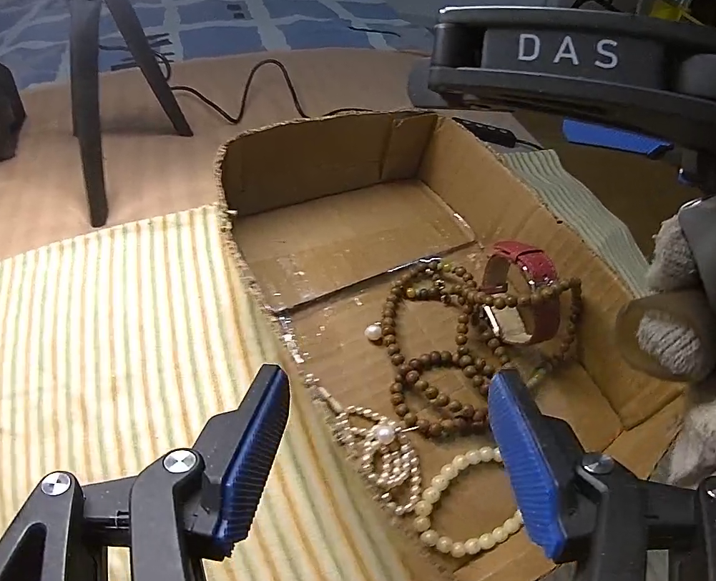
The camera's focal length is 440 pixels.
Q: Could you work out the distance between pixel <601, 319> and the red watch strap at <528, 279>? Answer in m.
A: 0.06 m
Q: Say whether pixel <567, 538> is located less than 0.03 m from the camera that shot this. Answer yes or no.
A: No
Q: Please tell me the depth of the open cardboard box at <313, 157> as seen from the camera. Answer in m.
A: 0.27 m
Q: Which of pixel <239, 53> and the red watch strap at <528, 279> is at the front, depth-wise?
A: The red watch strap at <528, 279>
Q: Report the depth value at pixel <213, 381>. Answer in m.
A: 0.21 m
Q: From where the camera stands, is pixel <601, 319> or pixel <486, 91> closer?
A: Pixel <486, 91>
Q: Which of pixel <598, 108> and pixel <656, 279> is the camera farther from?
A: Pixel <656, 279>
